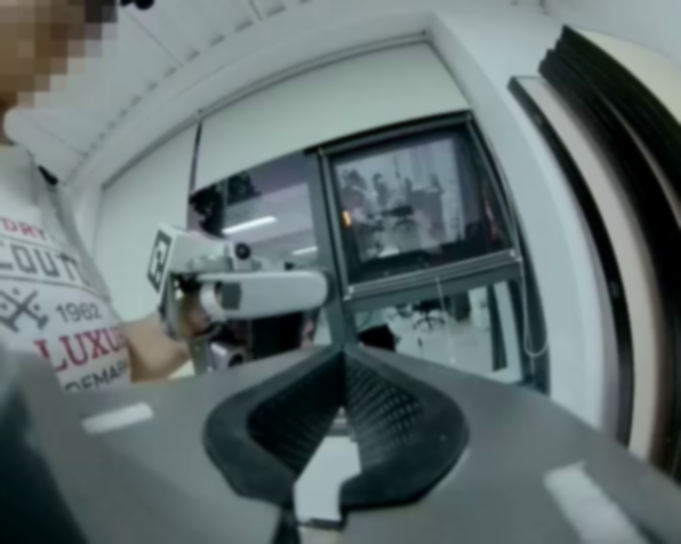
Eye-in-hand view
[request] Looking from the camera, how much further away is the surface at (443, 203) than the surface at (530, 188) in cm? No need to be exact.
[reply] 27 centimeters
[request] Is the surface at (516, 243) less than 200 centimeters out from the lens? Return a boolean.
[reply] true
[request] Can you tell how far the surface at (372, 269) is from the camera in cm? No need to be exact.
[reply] 99 centimeters
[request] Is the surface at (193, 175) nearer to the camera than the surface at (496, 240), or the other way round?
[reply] the surface at (496, 240)
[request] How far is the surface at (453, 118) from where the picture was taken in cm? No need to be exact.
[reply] 88 centimeters
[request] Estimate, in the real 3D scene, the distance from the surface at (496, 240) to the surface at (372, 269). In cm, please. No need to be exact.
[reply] 59 centimeters
